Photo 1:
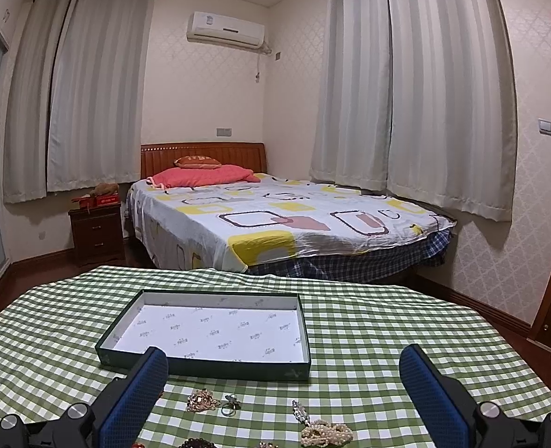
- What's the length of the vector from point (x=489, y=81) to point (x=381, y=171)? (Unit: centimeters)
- Approximately 100 cm.
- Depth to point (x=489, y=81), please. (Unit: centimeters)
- Approximately 110 cm.
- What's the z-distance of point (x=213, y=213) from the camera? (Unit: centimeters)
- Approximately 108 cm.
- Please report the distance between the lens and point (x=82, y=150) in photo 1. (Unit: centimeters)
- Approximately 199 cm.
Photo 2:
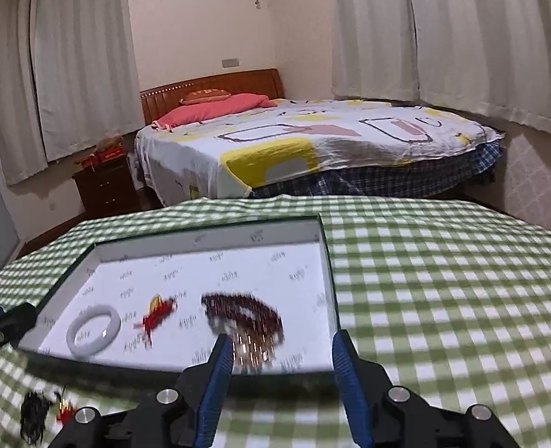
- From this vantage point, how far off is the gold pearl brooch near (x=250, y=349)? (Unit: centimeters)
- Approximately 19 cm.
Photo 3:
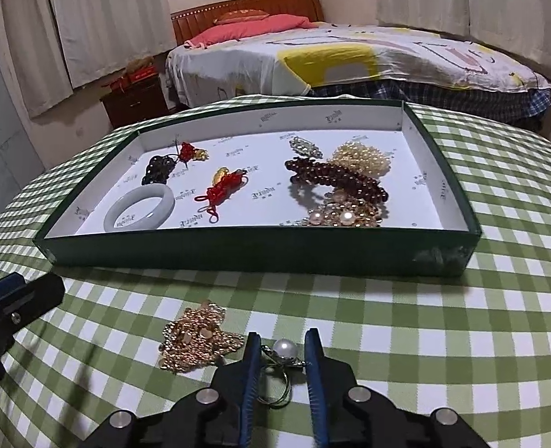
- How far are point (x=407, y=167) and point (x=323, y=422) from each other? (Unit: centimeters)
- Approximately 21 cm.
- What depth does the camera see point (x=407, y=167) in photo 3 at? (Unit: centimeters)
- Approximately 22 cm.
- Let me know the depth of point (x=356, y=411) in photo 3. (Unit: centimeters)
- Approximately 6 cm.
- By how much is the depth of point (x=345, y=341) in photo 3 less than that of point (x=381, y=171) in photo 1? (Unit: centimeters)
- 177 cm.
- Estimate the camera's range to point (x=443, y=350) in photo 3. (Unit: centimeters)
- Approximately 11 cm.
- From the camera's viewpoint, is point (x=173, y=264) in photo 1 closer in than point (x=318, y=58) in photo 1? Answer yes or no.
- Yes.
